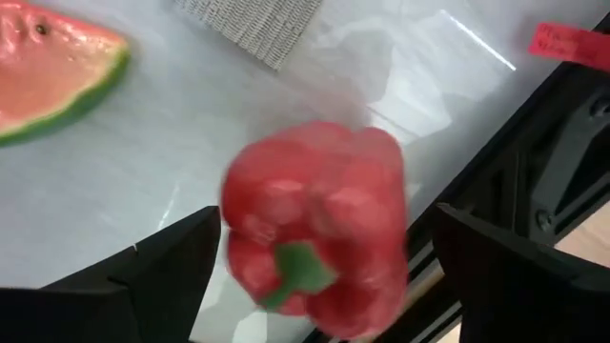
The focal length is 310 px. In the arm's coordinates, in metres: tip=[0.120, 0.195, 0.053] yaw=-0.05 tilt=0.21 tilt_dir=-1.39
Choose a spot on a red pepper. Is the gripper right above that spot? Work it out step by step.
Red pepper: at (315, 224)
Where the gripper would land: (333, 222)
Offset right in the picture ≈ -0.007 m
Offset up in the picture ≈ 0.009 m
Picture right, in the arm's axes = (cos(yaw), sin(yaw)) = (cos(-0.05), sin(-0.05)) = (0.999, -0.050)
Picture up, in the arm's axes = (-sin(yaw), cos(yaw)) = (0.050, 0.999)
Move = offset right * picture right + offset up * picture up = -0.007 * (0.999, -0.050) + 0.009 * (0.050, 0.999) = (-0.007, 0.009) m
New position = tip + move = (0.120, 0.195) + (-0.007, 0.009) = (0.113, 0.204) m
Distance to move = sqrt((-0.007)^2 + 0.009^2) = 0.011 m
Lined up (within 0.02 m)? 0.011 < 0.02, so yes
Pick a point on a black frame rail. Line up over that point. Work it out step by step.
Black frame rail: at (562, 181)
Where the gripper would land: (333, 222)
Offset right in the picture ≈ 0.114 m
Offset up in the picture ≈ -0.007 m, after correcting for the viewing angle (in raw pixels, the point is above the landing spot)
Picture right, in the arm's axes = (cos(yaw), sin(yaw)) = (cos(-0.05), sin(-0.05)) = (0.999, -0.050)
Picture up, in the arm's axes = (-sin(yaw), cos(yaw)) = (0.050, 0.999)
Move = offset right * picture right + offset up * picture up = 0.114 * (0.999, -0.050) + (-0.007) * (0.050, 0.999) = (0.114, -0.013) m
New position = tip + move = (0.120, 0.195) + (0.114, -0.013) = (0.234, 0.182) m
Distance to move = sqrt(0.114^2 + (-0.013)^2) = 0.115 m
Lined up already (within 0.02 m)? 0.115 >= 0.02, so no
